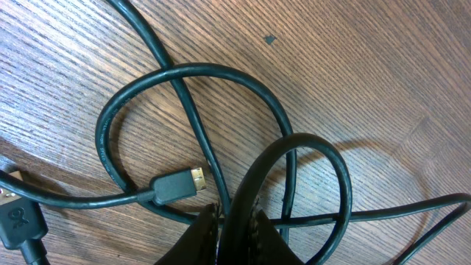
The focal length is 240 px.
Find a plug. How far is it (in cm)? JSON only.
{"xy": [175, 186], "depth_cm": 12.3}
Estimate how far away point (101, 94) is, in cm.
10.9
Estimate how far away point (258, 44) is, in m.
0.121
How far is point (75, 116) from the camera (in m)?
0.109
